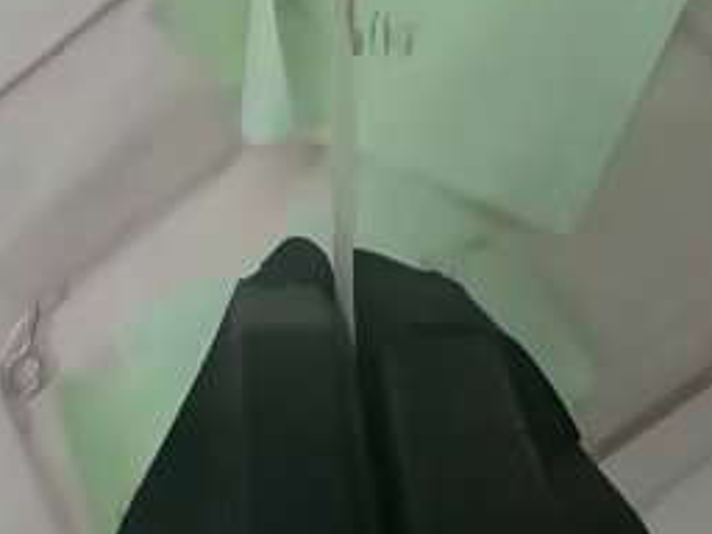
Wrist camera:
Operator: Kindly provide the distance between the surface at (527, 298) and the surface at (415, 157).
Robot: Roughly 29 mm.
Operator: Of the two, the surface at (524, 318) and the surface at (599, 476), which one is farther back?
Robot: The surface at (524, 318) is deeper.
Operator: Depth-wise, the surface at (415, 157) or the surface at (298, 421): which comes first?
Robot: It's the surface at (298, 421).
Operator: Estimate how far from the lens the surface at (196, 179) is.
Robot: I'd estimate 214 mm.
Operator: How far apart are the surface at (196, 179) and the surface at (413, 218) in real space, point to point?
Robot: That's roughly 51 mm.
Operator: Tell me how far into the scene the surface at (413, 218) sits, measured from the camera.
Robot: It's about 185 mm away.
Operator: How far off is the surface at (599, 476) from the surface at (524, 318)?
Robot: It's about 112 mm.
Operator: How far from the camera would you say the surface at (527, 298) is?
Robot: Its depth is about 182 mm.
